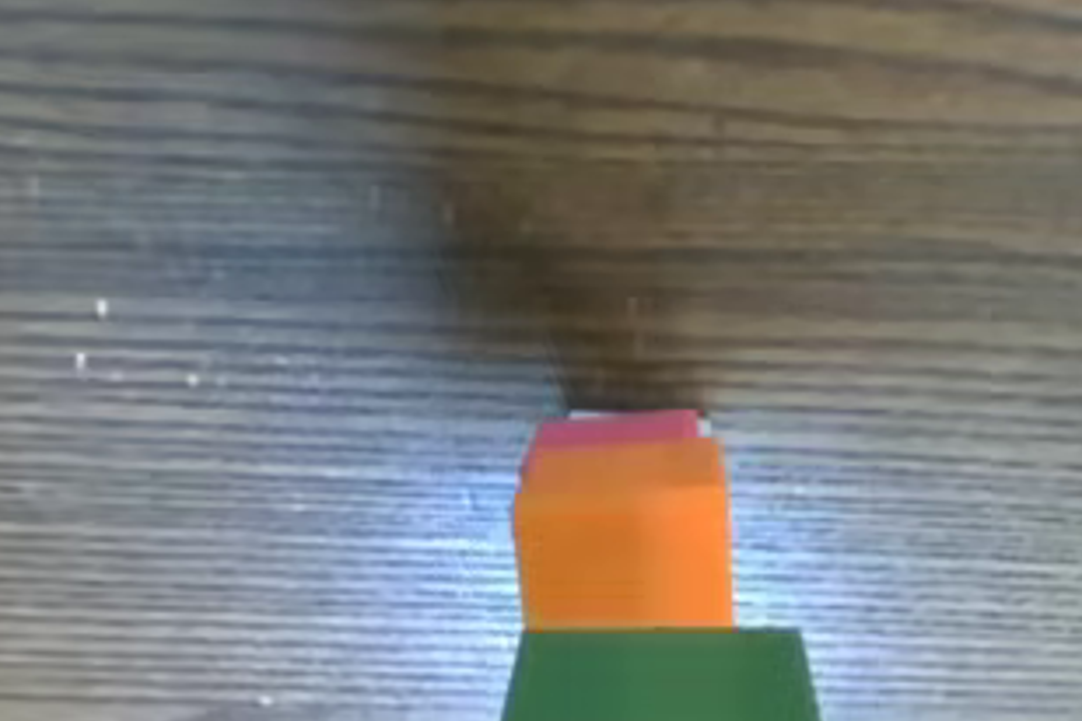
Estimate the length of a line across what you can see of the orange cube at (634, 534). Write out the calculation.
Real size ≈ 2.6 cm
Edges: (516, 540), (726, 530)
Size in the image = sqrt((726 - 516)^2 + (540 - 530)^2) = 210 px
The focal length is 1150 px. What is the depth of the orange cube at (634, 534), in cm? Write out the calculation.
Depth = focal length * real size / size in the image = 1150 * 2.6 / 210 = 14.2 cm
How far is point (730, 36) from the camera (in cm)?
19.5
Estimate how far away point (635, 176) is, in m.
0.201
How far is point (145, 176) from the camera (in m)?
0.201
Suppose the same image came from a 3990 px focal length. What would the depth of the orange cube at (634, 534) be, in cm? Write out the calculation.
Depth = focal length * real size / size in the image = 3990 * 2.6 / 210 = 49.4 cm
